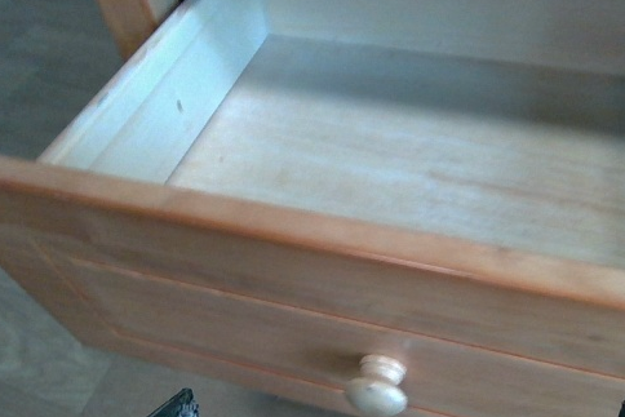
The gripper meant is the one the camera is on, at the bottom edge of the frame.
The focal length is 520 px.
Along where the gripper points, the separation between its tips and the drawer at (492, 176) is 0.235 m.
The left-right offset of the drawer at (492, 176) with respect to the end effector is 0.075 m right.
